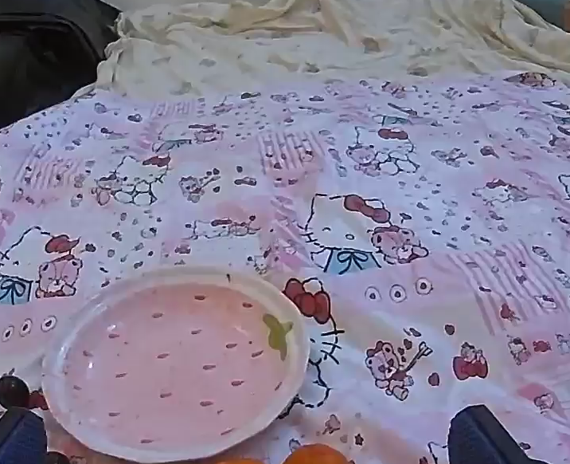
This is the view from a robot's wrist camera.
Q1. Work out how far the spot at pixel (220, 316) is from the camera's viewpoint. In cm, please. A rough figure will do. Just the number.
A1. 40

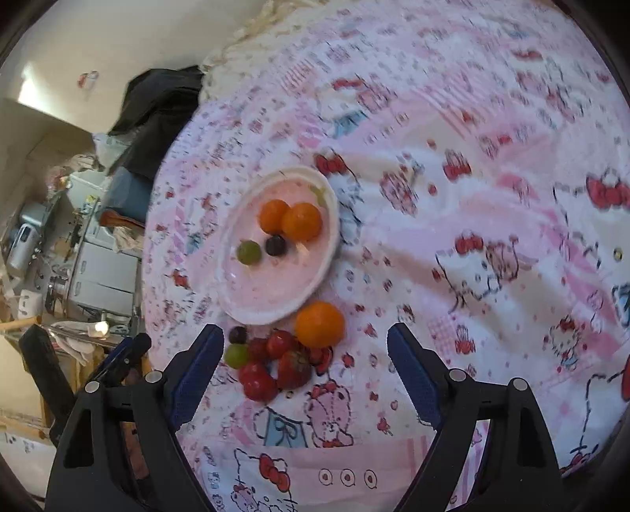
Q2. Work out how far the spot at pixel (205, 357) is from the camera's viewpoint. In cm, please. A rough figure will do. Just the number.
A2. 9

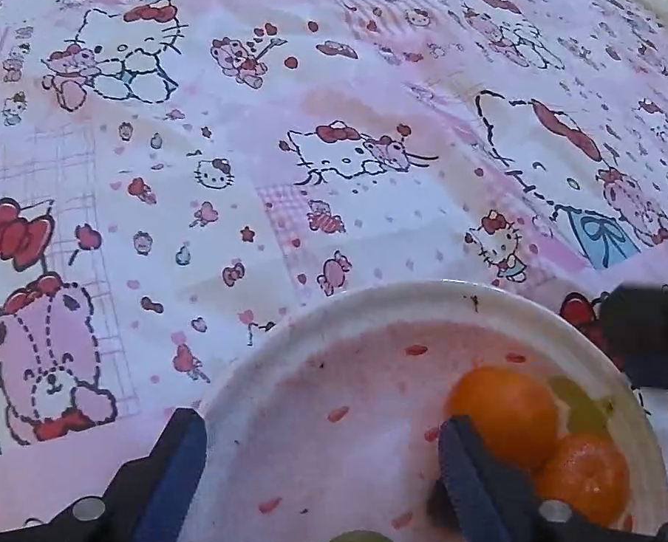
Q3. Work out how far the spot at pixel (634, 88) is from the camera's viewpoint. In cm, please. A rough figure will do. Just the number.
A3. 35

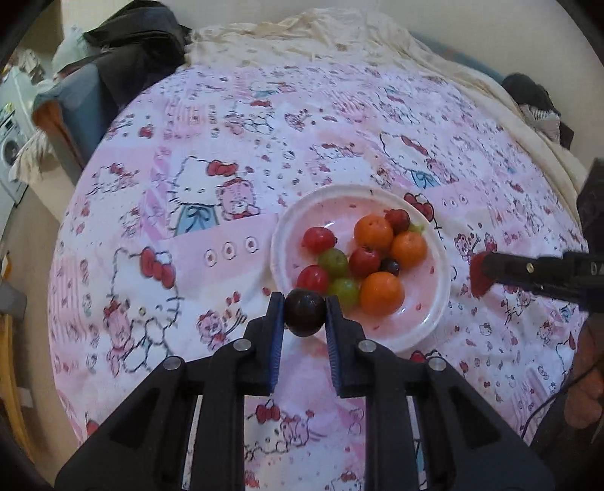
Q4. Work out how far the spot at pixel (463, 226) is from the camera's viewpoint. In cm, please. A rough figure will do. Just the number.
A4. 27

